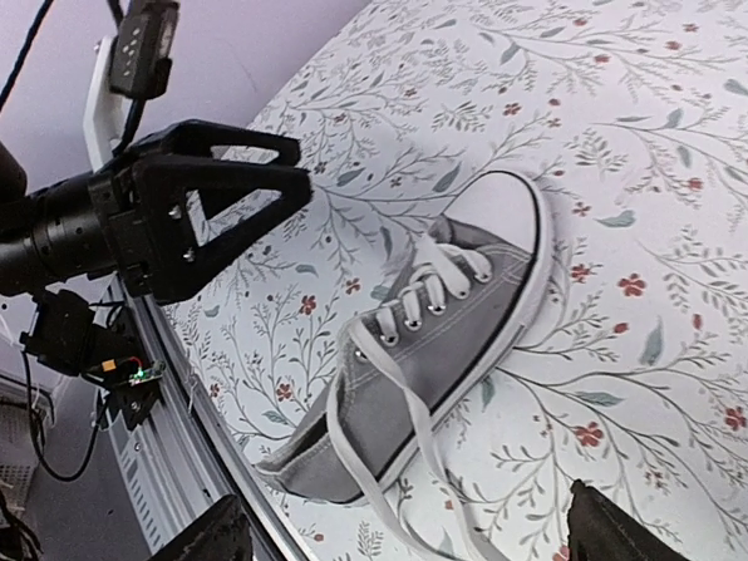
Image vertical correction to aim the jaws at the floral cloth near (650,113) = Up
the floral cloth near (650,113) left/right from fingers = 197 millimetres to the right
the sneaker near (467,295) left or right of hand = Right
